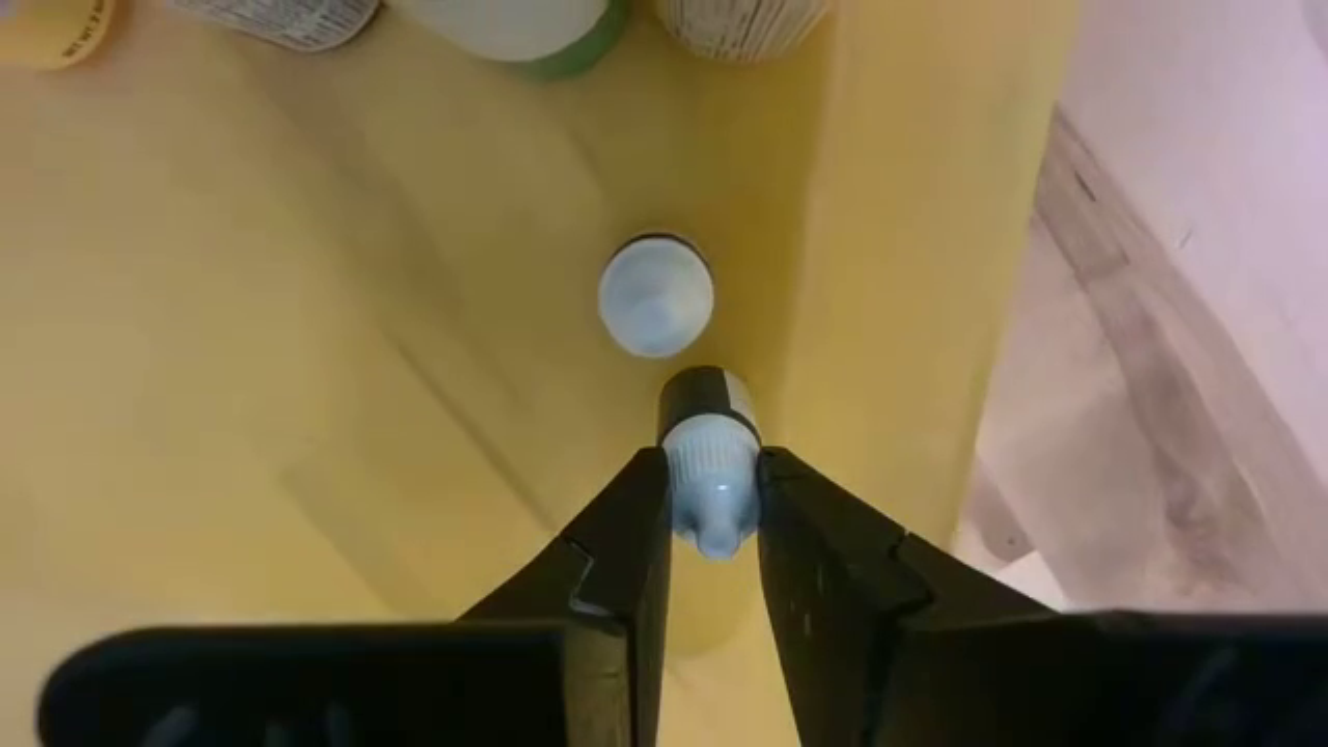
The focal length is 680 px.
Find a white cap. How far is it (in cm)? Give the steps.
Position in the image: (656, 287)
Opposite edges: (615, 255), (696, 336)
Size in the image = sqrt((696 - 615)^2 + (336 - 255)^2) = 115 px
Real size: about 1.8 cm
Distance = focal length * real size / size in the image = 680 * 1.8 / 115 = 10.6 cm
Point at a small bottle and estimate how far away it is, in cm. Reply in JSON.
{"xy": [306, 32], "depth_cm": 10.5}
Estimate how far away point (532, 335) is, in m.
0.14
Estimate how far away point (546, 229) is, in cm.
13.4
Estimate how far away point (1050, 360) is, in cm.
13.8
